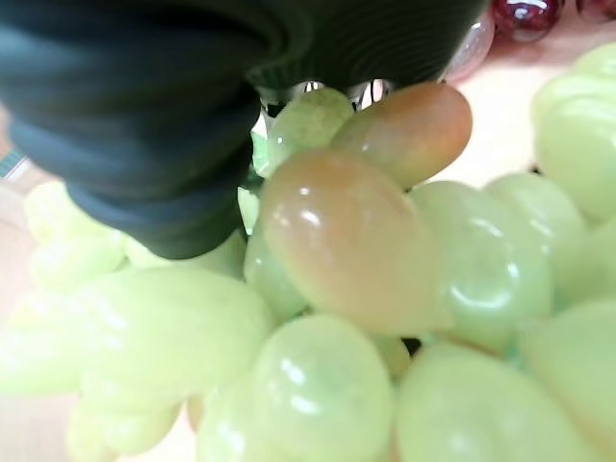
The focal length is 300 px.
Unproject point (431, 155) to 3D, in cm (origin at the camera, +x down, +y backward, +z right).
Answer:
(-1.9, -6.5, 2.9)

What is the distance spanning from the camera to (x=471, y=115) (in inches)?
2.61

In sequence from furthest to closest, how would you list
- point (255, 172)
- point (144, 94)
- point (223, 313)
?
point (255, 172)
point (223, 313)
point (144, 94)

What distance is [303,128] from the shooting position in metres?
0.080

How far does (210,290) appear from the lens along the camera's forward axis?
0.063m

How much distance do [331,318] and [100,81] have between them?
0.171 feet

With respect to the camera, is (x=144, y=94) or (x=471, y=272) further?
(x=471, y=272)

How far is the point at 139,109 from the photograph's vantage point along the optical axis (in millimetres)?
42

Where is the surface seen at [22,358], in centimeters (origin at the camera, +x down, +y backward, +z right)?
(2.4, -6.2, -5.7)

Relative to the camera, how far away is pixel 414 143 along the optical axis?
0.063 m

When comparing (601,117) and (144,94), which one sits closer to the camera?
(144,94)

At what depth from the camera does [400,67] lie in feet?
0.235

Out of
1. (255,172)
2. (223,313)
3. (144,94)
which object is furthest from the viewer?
(255,172)

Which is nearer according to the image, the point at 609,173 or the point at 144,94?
the point at 144,94

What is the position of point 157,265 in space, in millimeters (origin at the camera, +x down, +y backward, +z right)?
(5, -69, -31)

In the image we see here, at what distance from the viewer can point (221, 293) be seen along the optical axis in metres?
0.063

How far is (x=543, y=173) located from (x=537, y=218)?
17mm

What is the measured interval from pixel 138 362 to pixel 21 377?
0.096ft

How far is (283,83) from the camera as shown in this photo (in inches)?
2.93

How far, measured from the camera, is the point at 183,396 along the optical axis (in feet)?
0.198

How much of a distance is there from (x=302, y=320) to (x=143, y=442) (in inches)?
1.91

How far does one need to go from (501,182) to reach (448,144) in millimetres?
18

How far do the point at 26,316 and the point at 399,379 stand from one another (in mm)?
86
